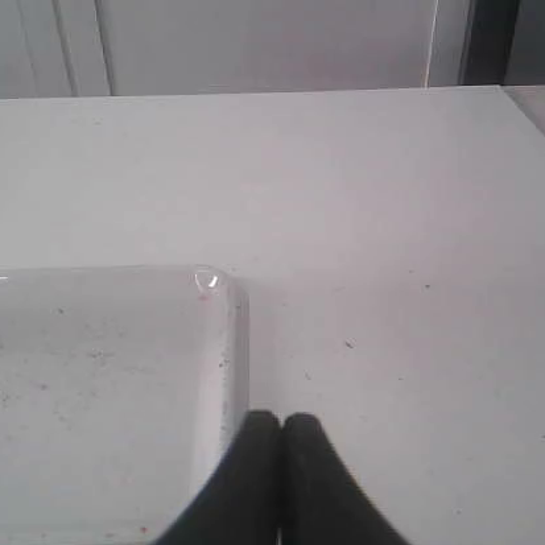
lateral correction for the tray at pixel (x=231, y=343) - left
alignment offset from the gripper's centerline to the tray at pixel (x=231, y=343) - left 0.024m and down 0.087m
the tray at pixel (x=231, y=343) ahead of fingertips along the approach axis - 0.233m
